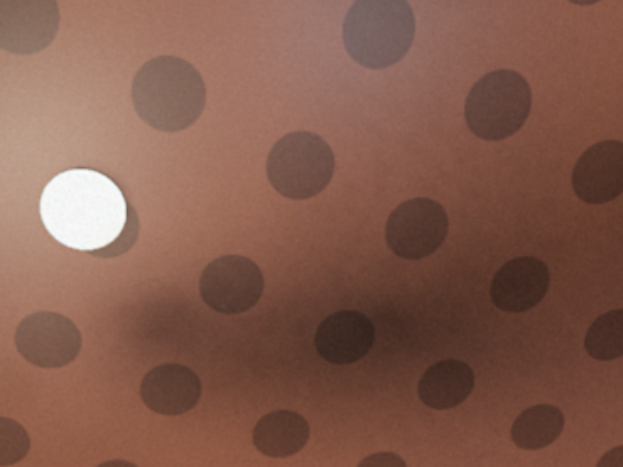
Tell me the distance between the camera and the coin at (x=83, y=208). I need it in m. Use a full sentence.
In camera coordinates, the coin at (x=83, y=208) has a depth of 0.171 m.
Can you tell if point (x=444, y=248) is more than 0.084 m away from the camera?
yes
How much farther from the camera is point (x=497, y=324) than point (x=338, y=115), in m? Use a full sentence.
The depth gap between point (x=338, y=115) and the farther point (x=497, y=324) is 0.034 m.
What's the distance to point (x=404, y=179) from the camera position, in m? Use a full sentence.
The distance from the camera to point (x=404, y=179) is 0.189 m.
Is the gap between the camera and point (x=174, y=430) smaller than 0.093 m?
no
